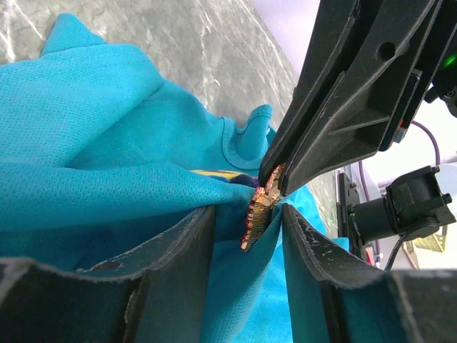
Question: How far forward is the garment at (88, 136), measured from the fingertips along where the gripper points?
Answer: 3.3 cm

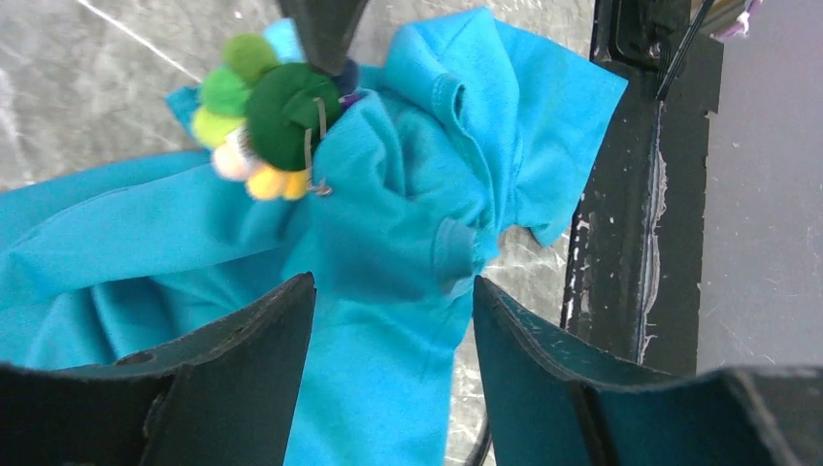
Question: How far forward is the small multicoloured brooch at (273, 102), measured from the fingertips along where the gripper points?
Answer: 5.3 cm

